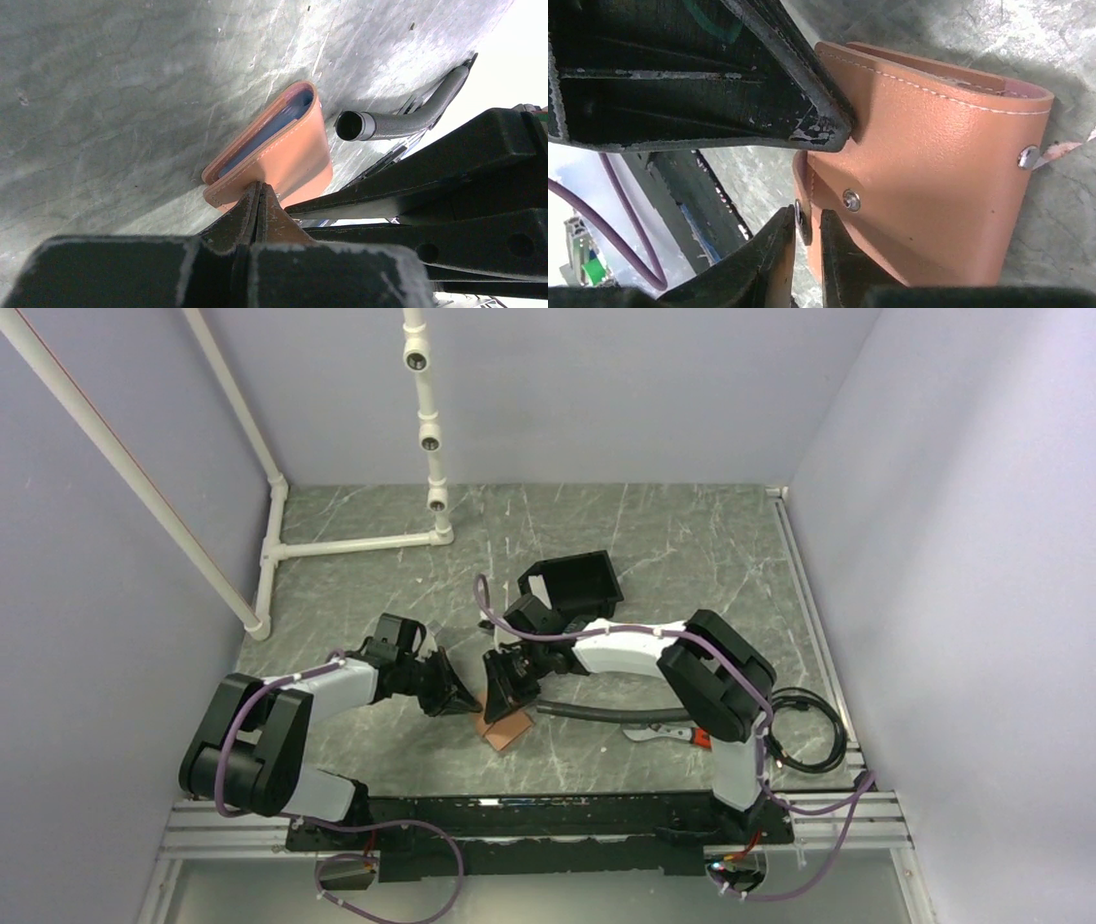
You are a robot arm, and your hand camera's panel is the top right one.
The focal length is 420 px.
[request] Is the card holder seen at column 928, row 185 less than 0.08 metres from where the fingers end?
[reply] yes
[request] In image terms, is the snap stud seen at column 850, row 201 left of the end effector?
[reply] no
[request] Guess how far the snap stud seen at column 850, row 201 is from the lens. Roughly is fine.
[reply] 0.15 metres
